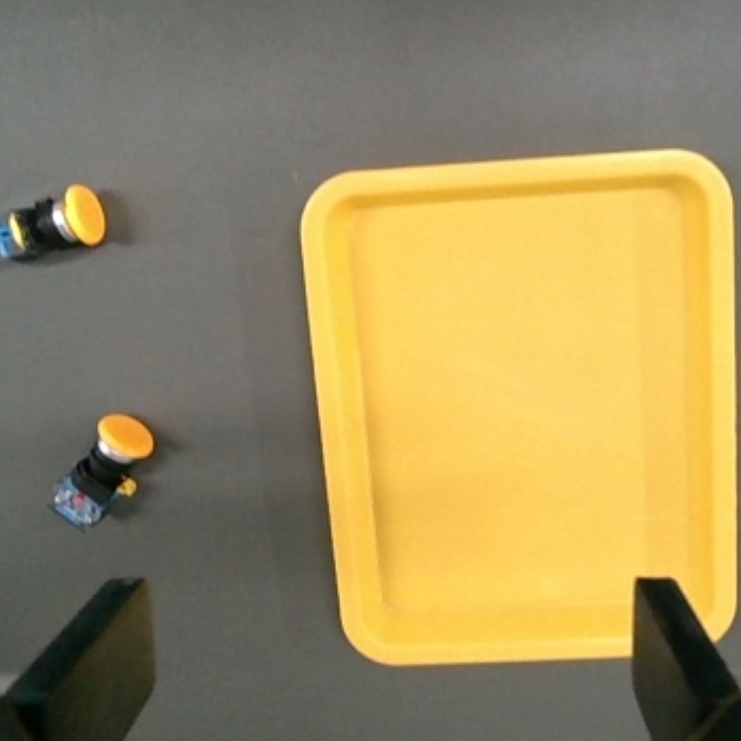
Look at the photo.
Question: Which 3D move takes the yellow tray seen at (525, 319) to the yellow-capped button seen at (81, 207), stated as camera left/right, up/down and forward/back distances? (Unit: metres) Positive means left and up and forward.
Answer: (0.287, 0.073, -0.011)

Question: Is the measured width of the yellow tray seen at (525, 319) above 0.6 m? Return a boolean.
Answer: false

